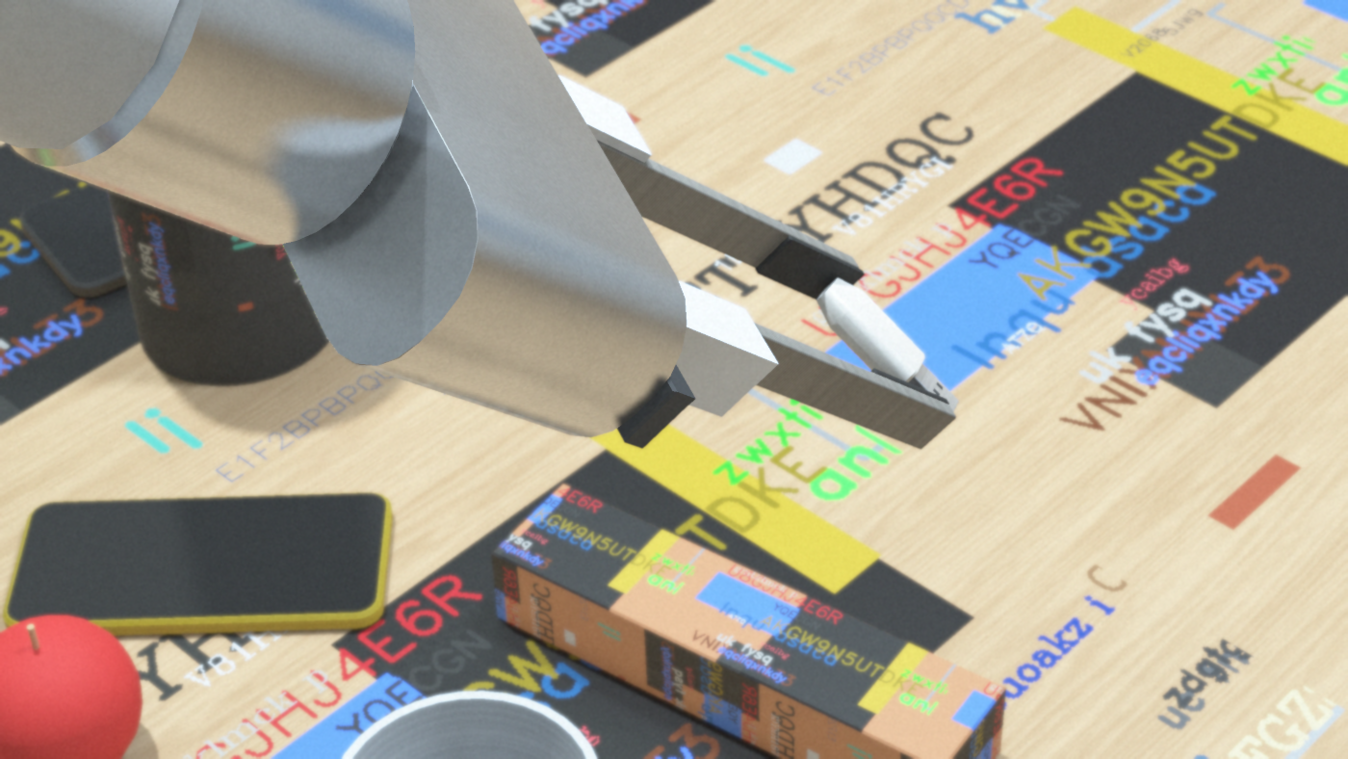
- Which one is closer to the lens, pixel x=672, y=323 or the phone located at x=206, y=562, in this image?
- pixel x=672, y=323
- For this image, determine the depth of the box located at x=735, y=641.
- about 88.3 centimeters
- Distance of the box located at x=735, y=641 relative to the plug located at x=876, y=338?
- about 37.5 centimeters
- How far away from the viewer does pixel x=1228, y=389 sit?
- about 103.3 centimeters
